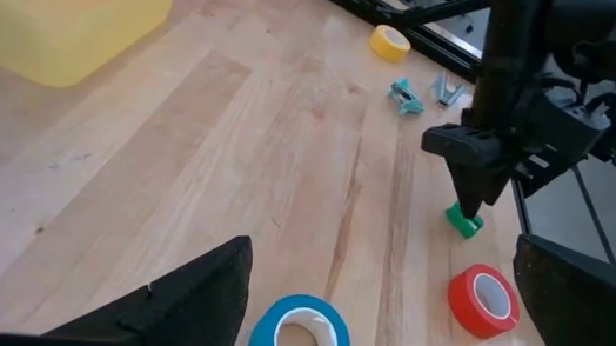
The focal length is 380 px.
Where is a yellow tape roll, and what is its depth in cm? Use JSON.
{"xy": [389, 42], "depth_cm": 57.2}
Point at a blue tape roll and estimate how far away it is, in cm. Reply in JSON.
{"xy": [300, 310], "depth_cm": 24.7}
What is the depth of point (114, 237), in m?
0.246
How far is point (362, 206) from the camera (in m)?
0.367
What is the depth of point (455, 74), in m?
0.671
